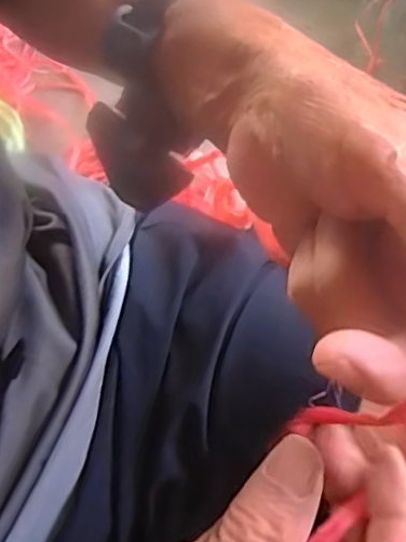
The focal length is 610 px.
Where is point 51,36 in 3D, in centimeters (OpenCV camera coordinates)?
(-8.5, -13.2, 33.9)

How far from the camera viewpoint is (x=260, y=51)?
0.218m

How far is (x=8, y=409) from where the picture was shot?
32.9cm

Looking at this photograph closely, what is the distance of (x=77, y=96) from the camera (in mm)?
1029

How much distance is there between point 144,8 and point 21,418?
20.4cm

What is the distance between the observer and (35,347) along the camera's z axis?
34.1cm

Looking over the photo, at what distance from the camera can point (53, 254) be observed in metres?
0.385

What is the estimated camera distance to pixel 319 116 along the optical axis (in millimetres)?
187

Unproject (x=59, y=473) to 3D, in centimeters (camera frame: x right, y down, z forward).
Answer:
(-6.7, 9.5, 34.8)

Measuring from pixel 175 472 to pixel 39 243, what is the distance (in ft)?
0.493

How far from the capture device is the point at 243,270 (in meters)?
0.380

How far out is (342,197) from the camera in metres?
0.193

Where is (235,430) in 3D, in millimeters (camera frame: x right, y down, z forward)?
(20, 80, 350)

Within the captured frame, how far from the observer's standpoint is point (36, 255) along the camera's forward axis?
0.387 m
